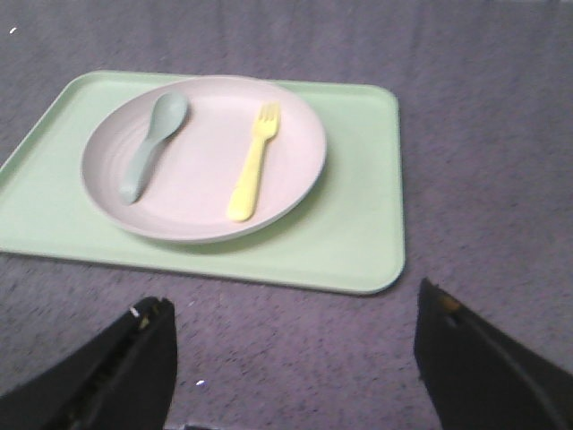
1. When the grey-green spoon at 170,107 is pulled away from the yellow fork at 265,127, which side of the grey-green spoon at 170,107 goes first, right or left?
left
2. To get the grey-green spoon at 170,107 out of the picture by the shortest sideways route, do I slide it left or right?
left
